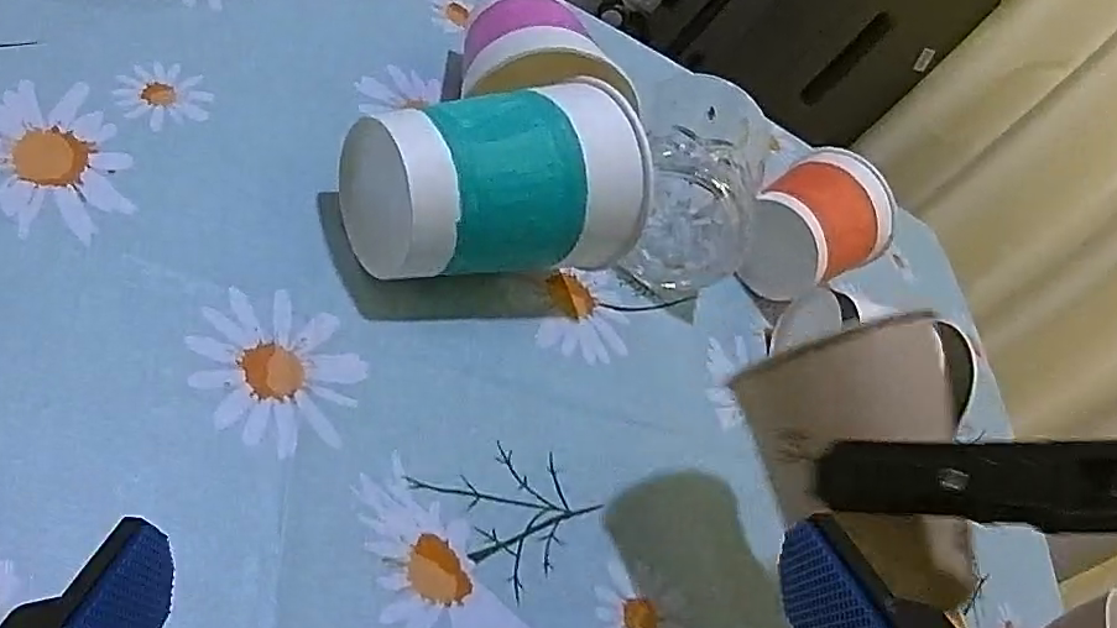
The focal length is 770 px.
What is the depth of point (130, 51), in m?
0.258
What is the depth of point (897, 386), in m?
0.188
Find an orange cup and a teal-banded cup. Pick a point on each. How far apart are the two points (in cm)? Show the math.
Orange cup: at (824, 219), depth ≈ 35.4 cm
Teal-banded cup: at (528, 179), depth ≈ 23.9 cm
Difference in the image plane ≈ 15.7 cm
Depth difference = 35.4 - 23.9 = 11.5 cm
Straight-line distance = √(difference in the image plane² + depth difference²) = √(15.7² + 11.5²) = 19.5 cm
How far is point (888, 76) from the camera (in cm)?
113.9
